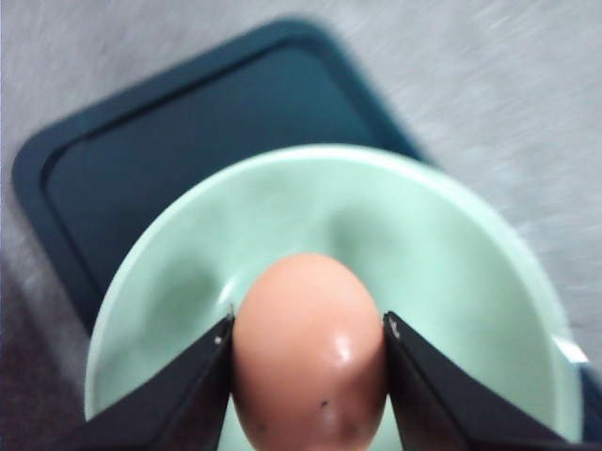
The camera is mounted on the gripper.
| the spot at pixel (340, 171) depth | 14.0 cm |
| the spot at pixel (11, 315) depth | 16.8 cm |
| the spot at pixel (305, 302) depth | 10.8 cm |
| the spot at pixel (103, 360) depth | 11.9 cm |
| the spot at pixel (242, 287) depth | 17.0 cm |
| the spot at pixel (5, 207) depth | 18.0 cm |
